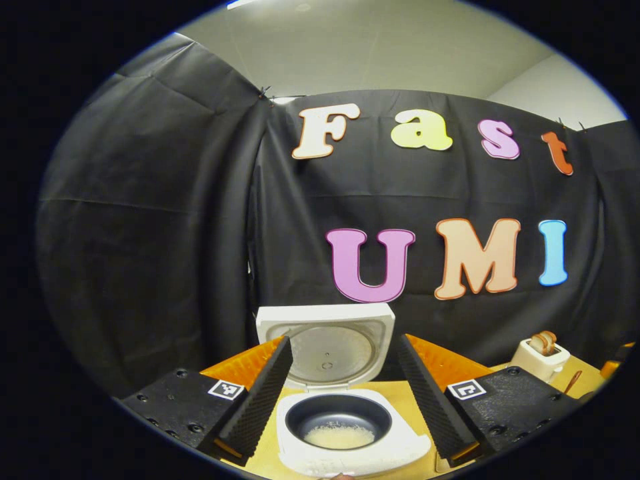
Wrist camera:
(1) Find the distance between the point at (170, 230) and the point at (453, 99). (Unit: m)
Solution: Roughly 1.101 meters.
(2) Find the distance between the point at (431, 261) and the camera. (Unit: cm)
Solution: Looks like 60.0 centimeters.
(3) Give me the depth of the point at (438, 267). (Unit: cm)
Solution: 59.1 centimeters or so.
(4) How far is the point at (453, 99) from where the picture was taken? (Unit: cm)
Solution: Maybe 56.3 centimeters.
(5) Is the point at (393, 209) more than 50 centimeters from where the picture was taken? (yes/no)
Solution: yes
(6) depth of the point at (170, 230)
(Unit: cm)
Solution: Its depth is about 42.2 centimeters.
